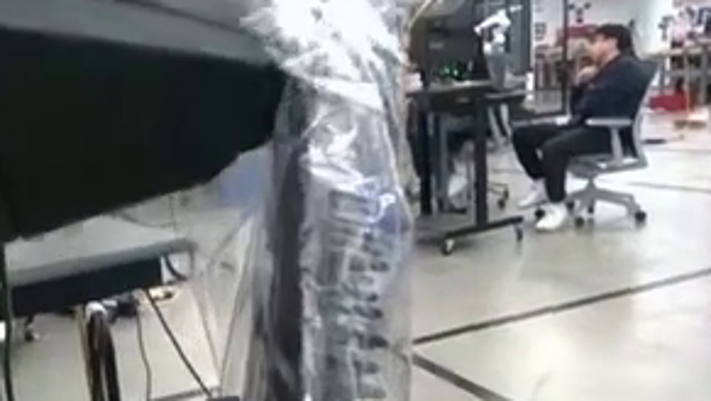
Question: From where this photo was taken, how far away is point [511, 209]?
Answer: 222 in

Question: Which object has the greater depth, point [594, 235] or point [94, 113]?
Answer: point [594, 235]

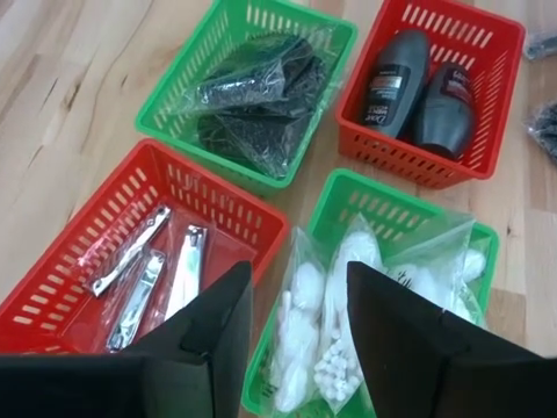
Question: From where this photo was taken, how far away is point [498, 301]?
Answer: 11 in

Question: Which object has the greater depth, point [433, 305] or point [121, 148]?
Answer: point [121, 148]

